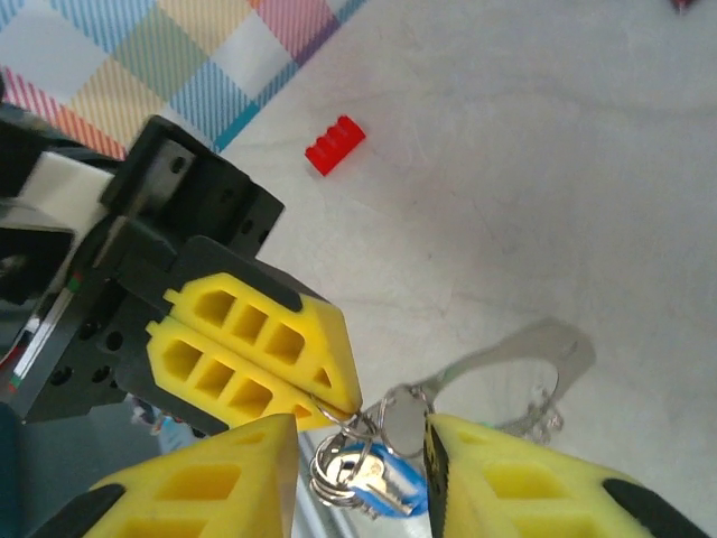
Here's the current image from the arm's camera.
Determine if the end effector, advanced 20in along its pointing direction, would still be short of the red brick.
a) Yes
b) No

b)

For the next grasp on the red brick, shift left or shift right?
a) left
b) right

a)

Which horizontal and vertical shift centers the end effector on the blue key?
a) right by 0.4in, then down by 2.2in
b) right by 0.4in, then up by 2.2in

a)

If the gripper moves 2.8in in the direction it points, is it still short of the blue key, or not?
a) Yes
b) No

b)

